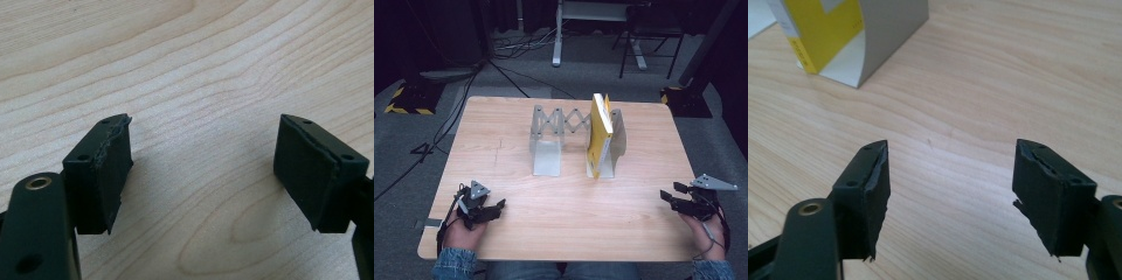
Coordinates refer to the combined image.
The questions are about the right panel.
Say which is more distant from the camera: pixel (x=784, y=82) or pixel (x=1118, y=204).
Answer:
pixel (x=784, y=82)
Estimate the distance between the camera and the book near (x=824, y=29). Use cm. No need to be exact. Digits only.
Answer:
24
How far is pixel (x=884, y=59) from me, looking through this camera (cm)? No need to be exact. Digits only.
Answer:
25
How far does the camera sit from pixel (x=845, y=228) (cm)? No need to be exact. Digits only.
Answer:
7
